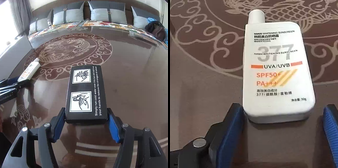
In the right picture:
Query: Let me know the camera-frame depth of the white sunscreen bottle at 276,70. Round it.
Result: 13 centimeters.
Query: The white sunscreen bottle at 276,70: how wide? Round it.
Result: 5 centimeters.
